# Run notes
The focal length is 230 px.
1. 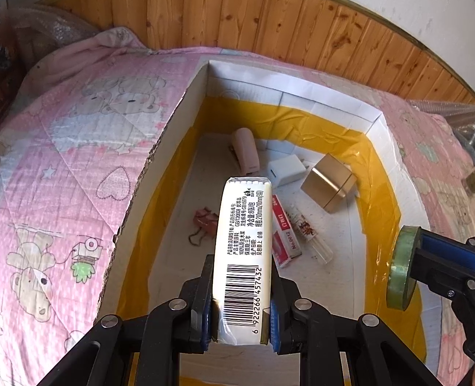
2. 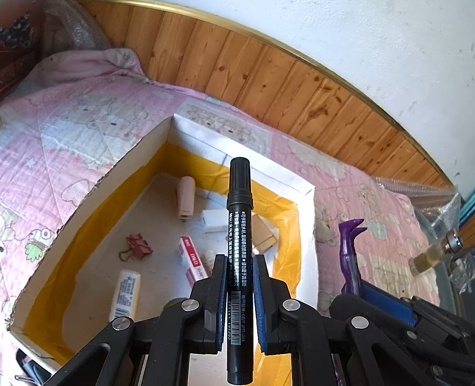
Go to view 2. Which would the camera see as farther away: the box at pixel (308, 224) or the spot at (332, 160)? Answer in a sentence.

The spot at (332, 160) lies farther out.

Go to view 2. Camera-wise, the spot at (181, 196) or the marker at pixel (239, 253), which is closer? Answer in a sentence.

That would be the marker at pixel (239, 253).

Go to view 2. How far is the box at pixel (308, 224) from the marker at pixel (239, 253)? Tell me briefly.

Around 18.4 centimetres.

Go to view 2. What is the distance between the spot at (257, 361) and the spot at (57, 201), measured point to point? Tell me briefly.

Looks like 34.5 centimetres.

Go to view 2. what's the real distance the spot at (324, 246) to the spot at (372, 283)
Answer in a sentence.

My estimate is 15.3 centimetres.

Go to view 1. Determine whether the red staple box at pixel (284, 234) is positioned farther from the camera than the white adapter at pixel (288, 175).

no

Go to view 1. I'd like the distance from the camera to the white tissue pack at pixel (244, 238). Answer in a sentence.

The white tissue pack at pixel (244, 238) sits about 9.5 centimetres away.

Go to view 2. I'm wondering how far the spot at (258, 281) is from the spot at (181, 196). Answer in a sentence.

They're about 23.7 centimetres apart.

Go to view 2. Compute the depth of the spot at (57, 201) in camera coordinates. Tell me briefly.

Roughly 25.2 centimetres.

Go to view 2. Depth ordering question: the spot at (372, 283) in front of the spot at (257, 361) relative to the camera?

no

